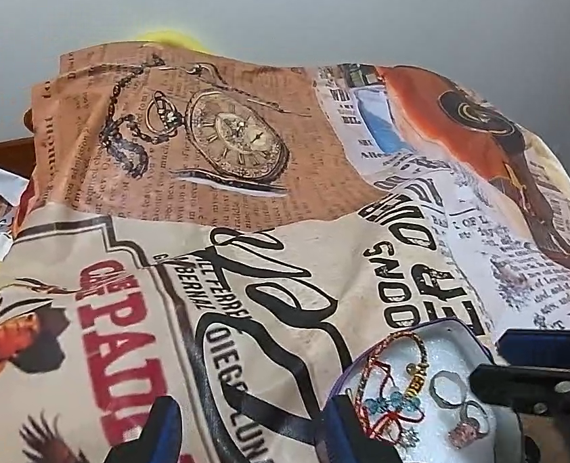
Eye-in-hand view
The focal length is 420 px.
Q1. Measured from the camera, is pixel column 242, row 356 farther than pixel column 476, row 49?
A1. no

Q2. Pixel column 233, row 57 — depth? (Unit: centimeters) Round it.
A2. 124 centimetres

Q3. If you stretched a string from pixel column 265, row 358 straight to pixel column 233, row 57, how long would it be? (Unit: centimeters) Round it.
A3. 121 centimetres

